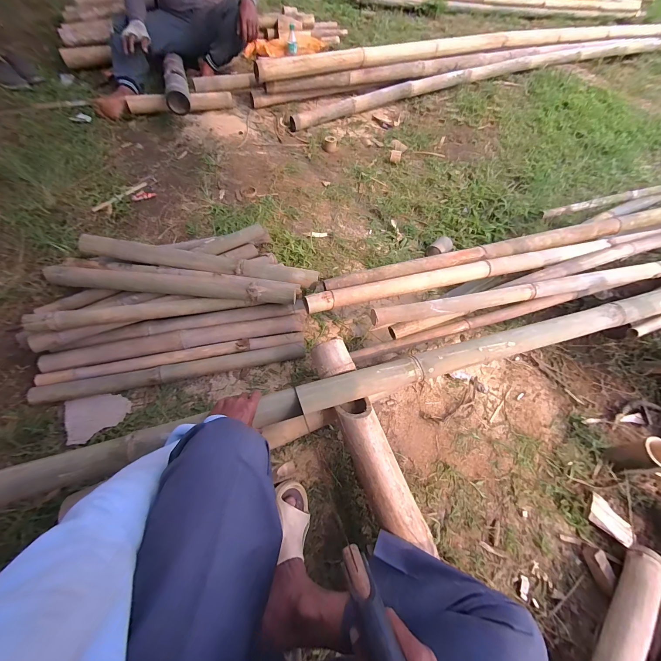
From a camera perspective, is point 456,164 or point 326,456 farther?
point 456,164

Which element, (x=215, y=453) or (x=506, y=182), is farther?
(x=506, y=182)

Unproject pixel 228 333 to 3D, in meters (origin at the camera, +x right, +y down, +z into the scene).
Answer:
(-0.303, 0.010, 0.861)

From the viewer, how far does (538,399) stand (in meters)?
0.883

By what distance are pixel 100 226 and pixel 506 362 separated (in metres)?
1.485

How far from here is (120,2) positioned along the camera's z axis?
1402mm

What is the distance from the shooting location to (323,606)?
50.6 cm

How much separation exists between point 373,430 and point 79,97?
180.6 centimetres

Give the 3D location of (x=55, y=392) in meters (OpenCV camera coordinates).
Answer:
(-0.712, 0.160, 0.748)

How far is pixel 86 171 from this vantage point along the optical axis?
1088mm

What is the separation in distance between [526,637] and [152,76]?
2193 millimetres

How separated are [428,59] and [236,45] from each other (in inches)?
40.48

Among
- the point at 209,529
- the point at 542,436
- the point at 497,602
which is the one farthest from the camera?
the point at 542,436

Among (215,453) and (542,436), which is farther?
(542,436)

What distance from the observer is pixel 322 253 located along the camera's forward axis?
106.7 cm

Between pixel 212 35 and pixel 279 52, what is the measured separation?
0.370 metres

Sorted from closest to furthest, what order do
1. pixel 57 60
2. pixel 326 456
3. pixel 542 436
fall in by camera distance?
pixel 326 456 → pixel 542 436 → pixel 57 60

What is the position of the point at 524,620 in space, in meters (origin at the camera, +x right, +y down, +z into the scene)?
(0.281, 0.420, 0.418)

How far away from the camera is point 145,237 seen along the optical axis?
1.018 meters

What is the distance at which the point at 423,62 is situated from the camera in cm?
160.3

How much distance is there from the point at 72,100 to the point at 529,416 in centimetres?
210.8

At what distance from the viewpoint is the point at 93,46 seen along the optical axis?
54.06 inches

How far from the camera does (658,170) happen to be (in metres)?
1.405
